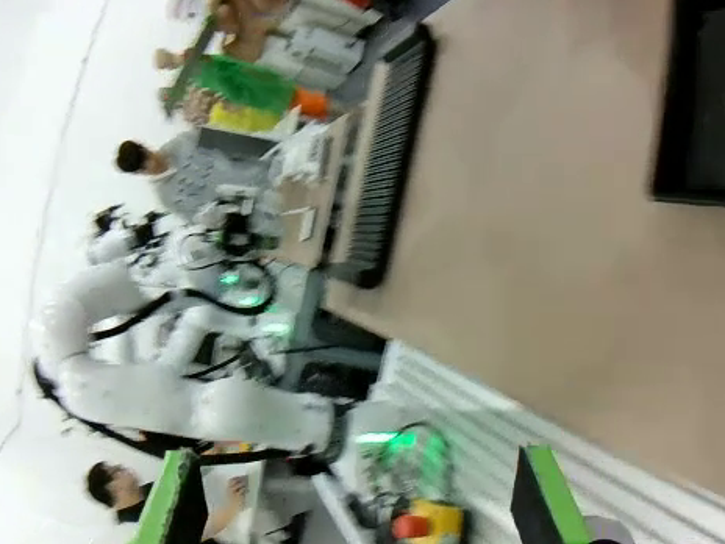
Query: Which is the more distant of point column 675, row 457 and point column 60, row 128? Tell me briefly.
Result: Point column 60, row 128 sits farther back.
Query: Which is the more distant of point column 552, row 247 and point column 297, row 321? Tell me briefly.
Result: Point column 297, row 321 sits farther back.
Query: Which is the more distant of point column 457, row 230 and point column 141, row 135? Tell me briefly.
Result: Point column 141, row 135 sits farther back.
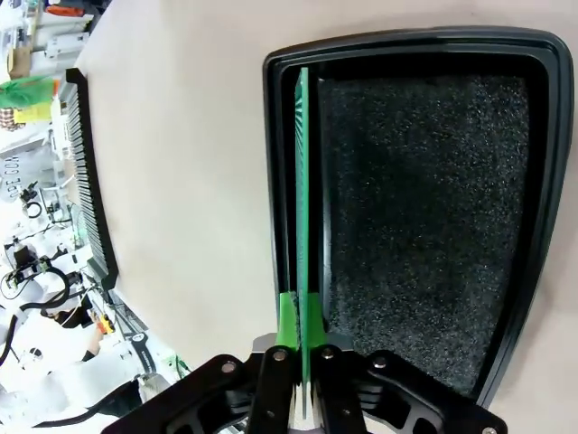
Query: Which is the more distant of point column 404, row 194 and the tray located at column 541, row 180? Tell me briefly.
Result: Point column 404, row 194 sits farther back.
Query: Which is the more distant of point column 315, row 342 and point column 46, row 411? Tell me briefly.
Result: Point column 46, row 411 sits farther back.
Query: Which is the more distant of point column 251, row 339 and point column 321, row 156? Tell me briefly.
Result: Point column 251, row 339 sits farther back.
